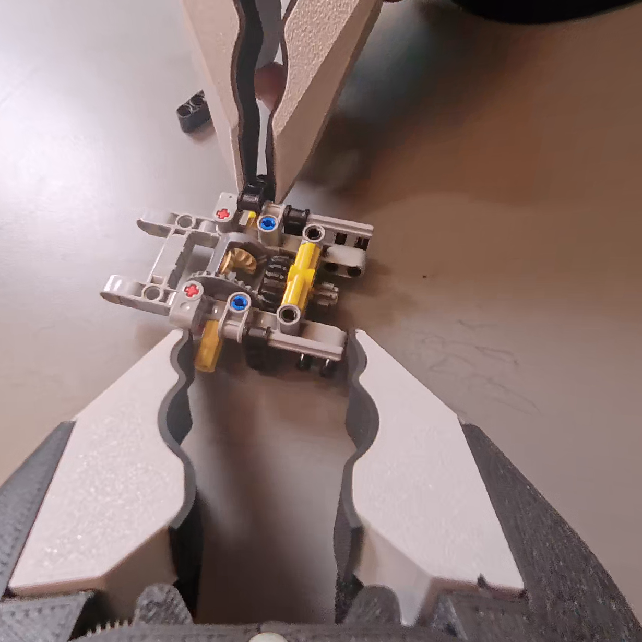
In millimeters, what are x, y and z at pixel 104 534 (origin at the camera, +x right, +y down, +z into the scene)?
(-35, 35, 61)

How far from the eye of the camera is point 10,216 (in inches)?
6.72

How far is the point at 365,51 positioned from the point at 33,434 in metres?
0.221

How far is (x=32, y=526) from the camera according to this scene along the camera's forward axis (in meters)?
0.060

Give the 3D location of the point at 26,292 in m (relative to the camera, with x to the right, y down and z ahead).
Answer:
(-0.117, -0.011, 0.157)

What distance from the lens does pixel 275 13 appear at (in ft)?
0.586

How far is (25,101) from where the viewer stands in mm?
196

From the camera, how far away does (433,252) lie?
17.7 cm

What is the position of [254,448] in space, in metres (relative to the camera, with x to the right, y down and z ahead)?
(-0.023, 0.045, 0.140)

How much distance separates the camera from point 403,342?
0.160 m

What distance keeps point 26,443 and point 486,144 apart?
8.63 inches

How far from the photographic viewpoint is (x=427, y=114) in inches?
8.10

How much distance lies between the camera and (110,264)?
165 millimetres

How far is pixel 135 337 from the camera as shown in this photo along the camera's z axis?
15.3cm
